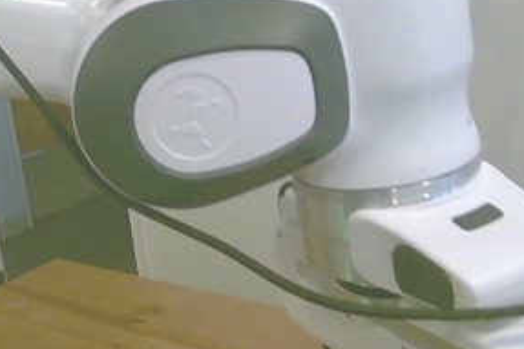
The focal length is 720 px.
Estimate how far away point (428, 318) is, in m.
0.30
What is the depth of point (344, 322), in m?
0.39
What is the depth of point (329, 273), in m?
0.33
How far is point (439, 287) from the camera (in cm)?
27.9
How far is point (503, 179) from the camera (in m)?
0.32
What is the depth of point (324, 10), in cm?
27.7
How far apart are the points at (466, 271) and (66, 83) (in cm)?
22.5
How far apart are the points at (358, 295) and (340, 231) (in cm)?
4.2
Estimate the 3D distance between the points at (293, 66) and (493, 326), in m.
0.13
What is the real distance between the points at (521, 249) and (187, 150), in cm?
13.4
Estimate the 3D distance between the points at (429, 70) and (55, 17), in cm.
19.6
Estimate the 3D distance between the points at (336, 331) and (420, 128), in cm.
14.7
